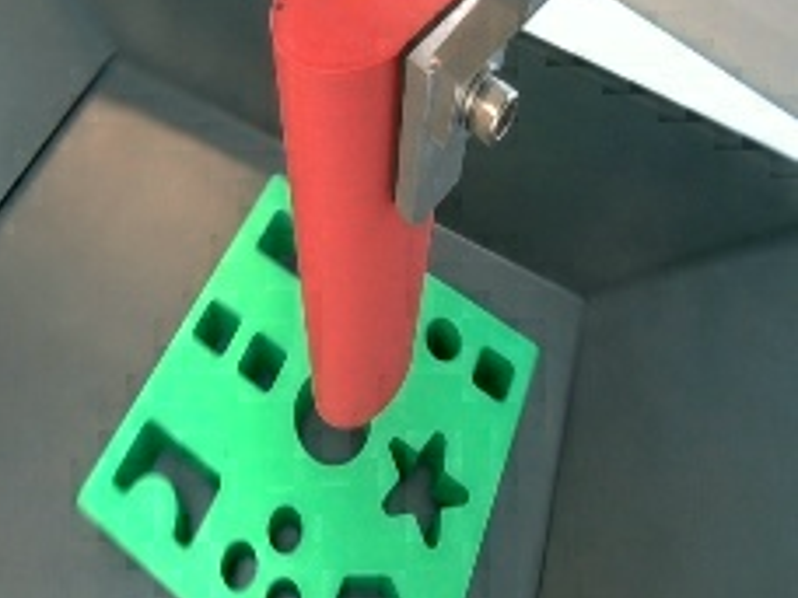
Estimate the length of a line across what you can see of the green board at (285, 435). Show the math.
Real size ≈ 22.7 cm
Edge pixels: (163, 359), (474, 554)
Apparent size = √((474 - 163)² + (554 - 359)²) = 367 px
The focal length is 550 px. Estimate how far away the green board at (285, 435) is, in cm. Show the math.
Distance = focal length × real size / apparent size = 550 × 22.7 / 367 = 34.0 cm
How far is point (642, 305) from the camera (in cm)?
42.8
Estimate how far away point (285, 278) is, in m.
0.41
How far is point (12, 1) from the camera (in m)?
0.50
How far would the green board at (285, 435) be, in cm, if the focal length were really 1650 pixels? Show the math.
Distance = focal length × real size / apparent size = 1650 × 22.7 / 367 = 102.1 cm
